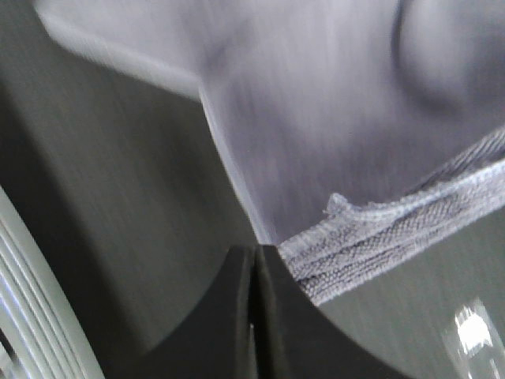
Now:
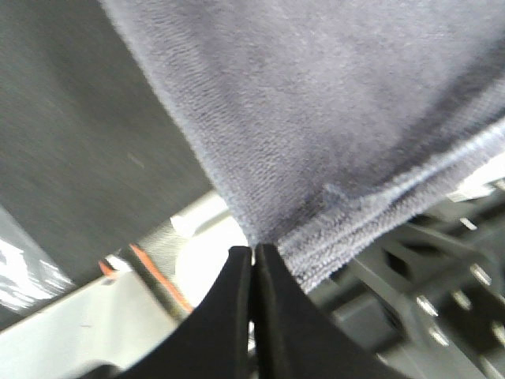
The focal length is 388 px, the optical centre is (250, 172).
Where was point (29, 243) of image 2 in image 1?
out of view
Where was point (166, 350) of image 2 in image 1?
on the gripper
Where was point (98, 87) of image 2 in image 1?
out of view
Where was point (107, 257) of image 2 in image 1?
out of view
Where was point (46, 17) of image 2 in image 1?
out of view
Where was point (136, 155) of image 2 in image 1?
out of view
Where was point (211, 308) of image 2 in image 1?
on the gripper
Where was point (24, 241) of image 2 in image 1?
out of view
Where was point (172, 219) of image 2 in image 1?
out of view
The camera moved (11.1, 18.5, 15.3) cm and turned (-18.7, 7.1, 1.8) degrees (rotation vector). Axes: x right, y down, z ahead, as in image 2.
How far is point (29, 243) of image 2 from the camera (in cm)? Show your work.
In image 1: out of view, so can't triangulate
Estimated depth: about 26.2 cm
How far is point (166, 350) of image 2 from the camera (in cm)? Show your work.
In image 1: it moves with the camera, so can't triangulate
Estimated depth: about 6.7 cm
